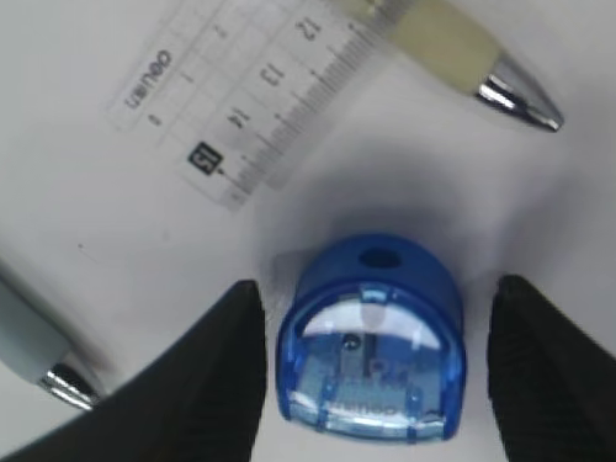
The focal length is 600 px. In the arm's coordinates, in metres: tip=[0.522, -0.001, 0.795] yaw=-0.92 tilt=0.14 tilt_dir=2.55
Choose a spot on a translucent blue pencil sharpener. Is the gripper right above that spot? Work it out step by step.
Translucent blue pencil sharpener: at (372, 344)
Going straight down, the gripper lands at: (372, 295)
Error right in the picture ≈ 0.001 m
Error up in the picture ≈ -0.002 m
Picture right, in the arm's axes = (cos(yaw), sin(yaw)) = (cos(-0.92), sin(-0.92)) = (0.606, -0.796)
Picture up, in the arm's axes = (-sin(yaw), cos(yaw)) = (0.796, 0.606)
Move = error right × picture right + error up × picture up = 0.001 × (0.606, -0.796) + (-0.002) × (0.796, 0.606) = (-0.001, -0.002) m
Goal = tip + move = (0.522, -0.001) + (-0.001, -0.002) = (0.521, -0.003) m
Length of the move = √((-0.001)² + (-0.002)²) = 0.002 m
Lined up (within 0.02 m)? 0.002 < 0.02, so yes
